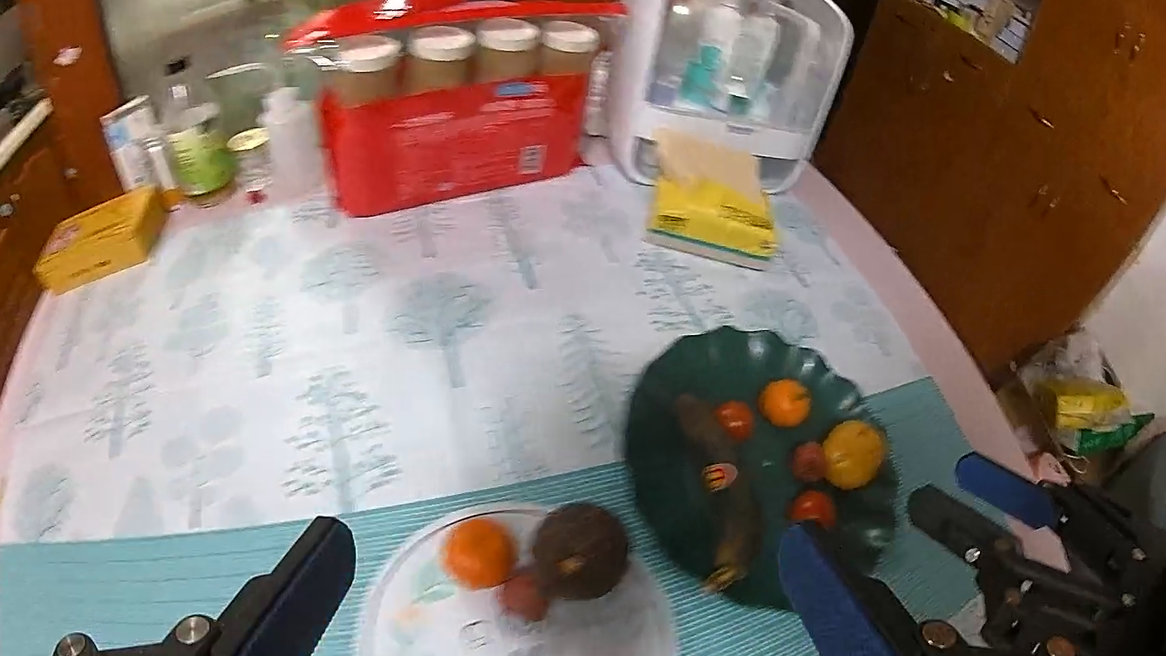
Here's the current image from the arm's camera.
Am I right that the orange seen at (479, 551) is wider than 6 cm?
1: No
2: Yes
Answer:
1
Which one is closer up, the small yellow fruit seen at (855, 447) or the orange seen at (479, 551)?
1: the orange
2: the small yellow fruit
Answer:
1
